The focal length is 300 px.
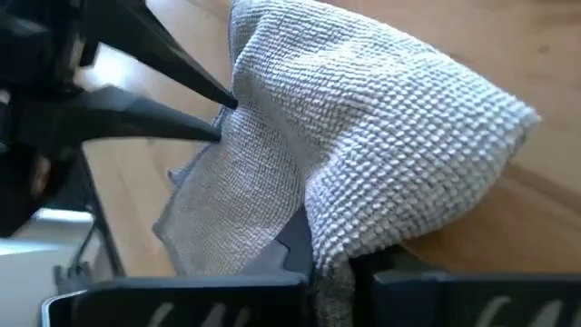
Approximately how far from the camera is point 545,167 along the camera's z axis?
7.7 centimetres

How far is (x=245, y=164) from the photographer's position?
137 millimetres

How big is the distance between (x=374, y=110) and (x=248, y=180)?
0.233ft

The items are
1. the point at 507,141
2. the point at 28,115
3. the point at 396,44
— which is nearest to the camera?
the point at 507,141

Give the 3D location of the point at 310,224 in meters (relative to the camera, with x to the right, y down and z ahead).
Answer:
(0.004, 0.017, 0.082)

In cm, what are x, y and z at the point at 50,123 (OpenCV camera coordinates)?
(-10.4, -1.7, 12.4)

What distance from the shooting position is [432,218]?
73 millimetres

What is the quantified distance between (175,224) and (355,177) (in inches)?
4.75

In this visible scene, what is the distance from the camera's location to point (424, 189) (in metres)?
0.072

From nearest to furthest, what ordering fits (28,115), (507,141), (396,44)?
(507,141)
(396,44)
(28,115)

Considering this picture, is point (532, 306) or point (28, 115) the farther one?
point (28, 115)

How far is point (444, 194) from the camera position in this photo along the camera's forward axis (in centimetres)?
7.1

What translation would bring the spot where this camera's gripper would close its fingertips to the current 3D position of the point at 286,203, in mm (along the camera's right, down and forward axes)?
(-14, -3, 13)

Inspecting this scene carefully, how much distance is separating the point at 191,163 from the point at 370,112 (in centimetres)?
11.1

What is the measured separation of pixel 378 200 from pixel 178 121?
0.354 ft

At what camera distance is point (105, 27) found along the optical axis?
0.392ft

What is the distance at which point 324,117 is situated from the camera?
0.305ft

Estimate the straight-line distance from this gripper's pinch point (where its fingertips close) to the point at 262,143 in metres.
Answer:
0.044

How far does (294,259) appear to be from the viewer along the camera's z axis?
0.065m

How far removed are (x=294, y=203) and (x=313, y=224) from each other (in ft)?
0.130

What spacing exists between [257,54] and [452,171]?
0.272 ft

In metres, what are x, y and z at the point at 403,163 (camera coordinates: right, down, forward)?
(0.028, 0.000, 0.075)

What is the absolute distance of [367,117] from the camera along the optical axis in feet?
0.276

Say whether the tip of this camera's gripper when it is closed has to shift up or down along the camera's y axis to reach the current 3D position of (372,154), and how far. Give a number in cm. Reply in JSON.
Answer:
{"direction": "up", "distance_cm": 2.1}

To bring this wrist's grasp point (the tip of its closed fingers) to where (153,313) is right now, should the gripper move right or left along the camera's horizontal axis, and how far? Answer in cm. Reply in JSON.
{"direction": "left", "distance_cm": 2.8}

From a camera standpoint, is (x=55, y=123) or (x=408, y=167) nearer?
(x=408, y=167)
